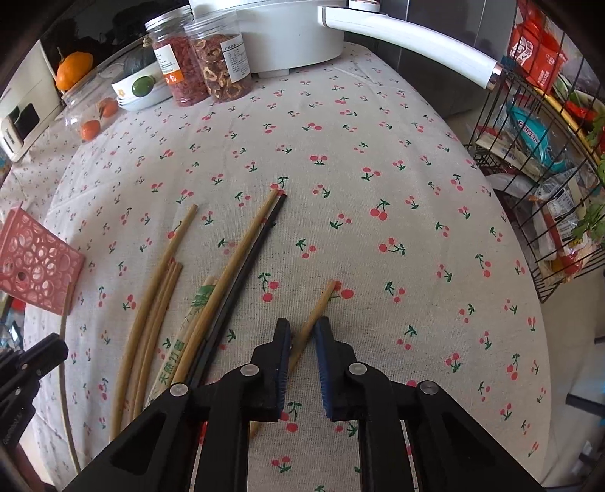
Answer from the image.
Q: Using depth, how far is the spot at pixel (319, 228) from the spot at pixel (345, 181)?
A: roughly 46 mm
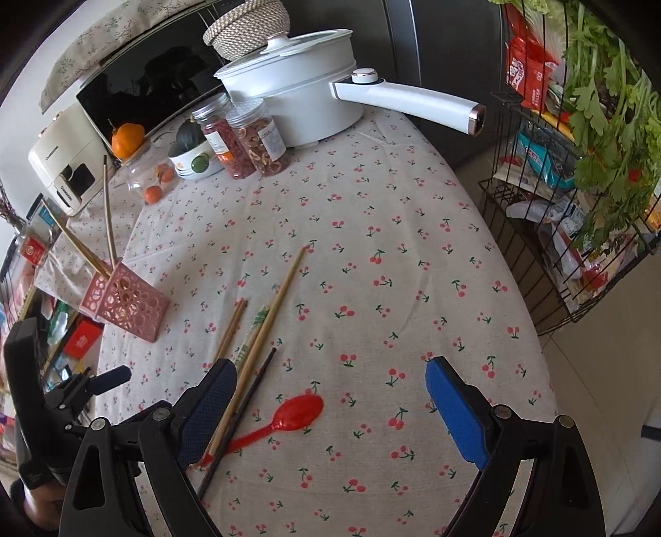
Q: Using depth, how far is the white pot at (297, 95) from the red plastic spoon at (289, 417)?
A: roughly 391 mm
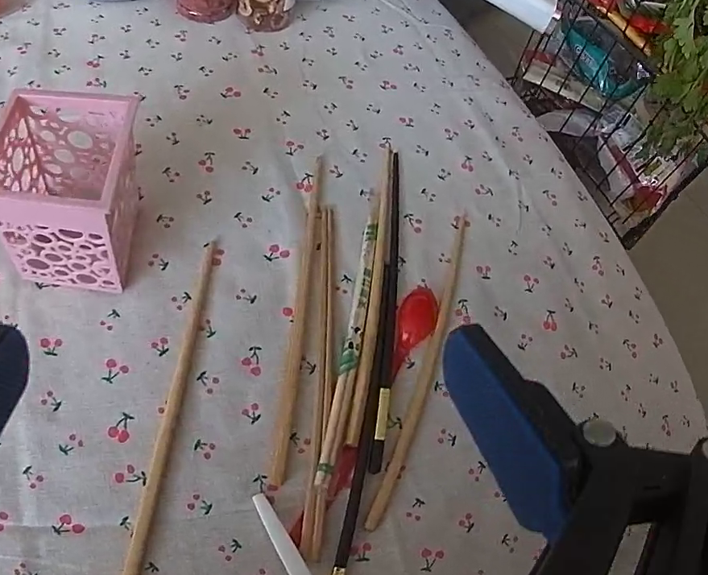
Q: Using depth, how far is the spot at pixel (254, 523) from the pink openwork holder at (56, 200)?
A: roughly 198 mm
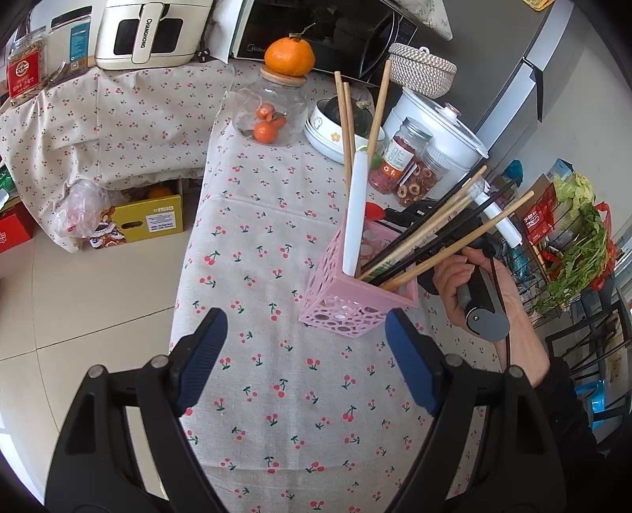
Q: Using depth, how far is the cherry-print tablecloth at (276, 245) from the pink perforated holder at (355, 304)?
A: roughly 128 mm
